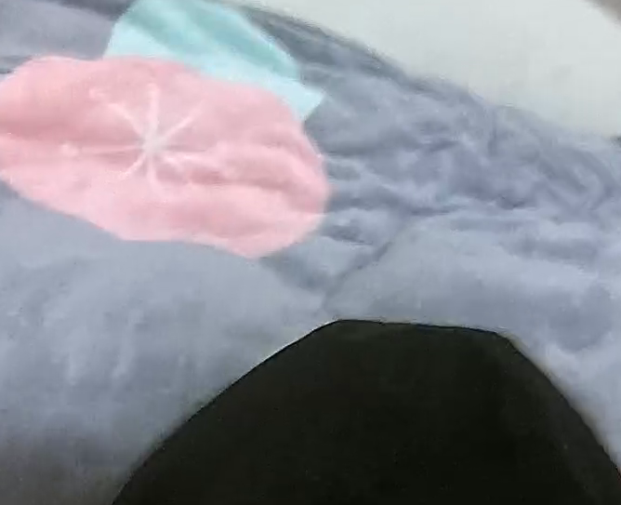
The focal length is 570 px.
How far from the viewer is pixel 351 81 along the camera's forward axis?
0.46 meters

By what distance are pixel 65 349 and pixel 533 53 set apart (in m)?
0.55

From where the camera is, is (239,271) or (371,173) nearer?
(239,271)

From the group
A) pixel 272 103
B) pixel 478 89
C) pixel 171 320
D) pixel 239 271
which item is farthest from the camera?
pixel 478 89

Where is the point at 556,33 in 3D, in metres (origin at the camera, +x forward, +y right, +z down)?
(0.554, 0.249, -0.253)

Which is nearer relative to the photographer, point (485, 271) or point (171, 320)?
point (171, 320)

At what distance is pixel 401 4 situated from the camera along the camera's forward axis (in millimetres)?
501

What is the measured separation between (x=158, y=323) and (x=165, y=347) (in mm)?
13

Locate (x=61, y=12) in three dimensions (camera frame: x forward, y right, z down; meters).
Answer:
(0.365, -0.177, -0.184)

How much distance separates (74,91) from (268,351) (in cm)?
20.2

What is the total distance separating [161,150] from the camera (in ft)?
1.07

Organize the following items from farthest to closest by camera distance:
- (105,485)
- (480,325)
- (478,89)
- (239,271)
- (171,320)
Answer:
(478,89) > (480,325) > (239,271) > (171,320) > (105,485)

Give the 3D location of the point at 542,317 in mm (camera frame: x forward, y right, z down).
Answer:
(369, 157, 39)

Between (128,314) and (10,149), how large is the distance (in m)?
0.13

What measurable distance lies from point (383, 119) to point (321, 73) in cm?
6.4

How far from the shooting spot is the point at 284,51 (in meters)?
0.45

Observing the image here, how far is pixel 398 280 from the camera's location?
0.34 m

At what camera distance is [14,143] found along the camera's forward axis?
0.29 metres

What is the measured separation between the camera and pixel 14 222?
25.4 cm

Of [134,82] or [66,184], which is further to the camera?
[134,82]

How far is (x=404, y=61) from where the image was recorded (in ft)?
1.80

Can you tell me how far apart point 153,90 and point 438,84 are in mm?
282

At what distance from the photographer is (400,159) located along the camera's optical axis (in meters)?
0.42
